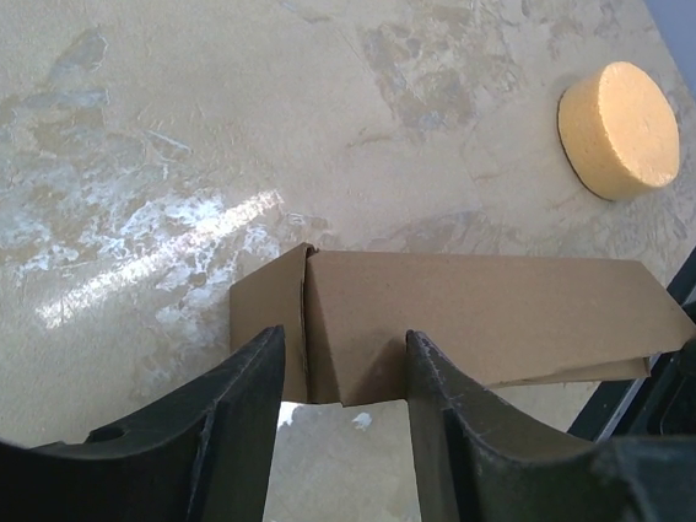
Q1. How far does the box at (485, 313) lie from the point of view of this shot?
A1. 0.171 m

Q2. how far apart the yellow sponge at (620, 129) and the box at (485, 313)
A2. 0.264 m

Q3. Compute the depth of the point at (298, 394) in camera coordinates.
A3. 0.153 m

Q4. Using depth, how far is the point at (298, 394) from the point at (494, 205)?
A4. 0.223 m

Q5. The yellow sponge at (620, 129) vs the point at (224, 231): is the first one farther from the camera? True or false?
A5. true

